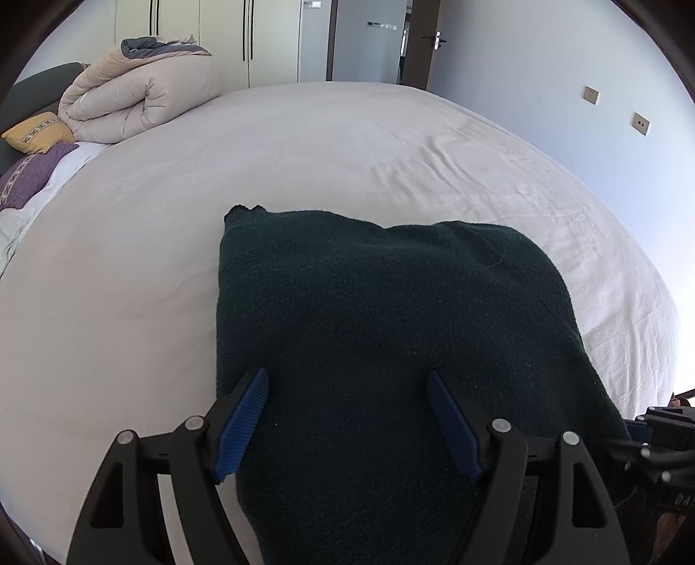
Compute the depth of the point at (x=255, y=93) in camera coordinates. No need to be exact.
858 mm.
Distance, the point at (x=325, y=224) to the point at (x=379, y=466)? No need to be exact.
152 mm.
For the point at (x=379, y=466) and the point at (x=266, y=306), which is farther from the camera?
The point at (x=266, y=306).
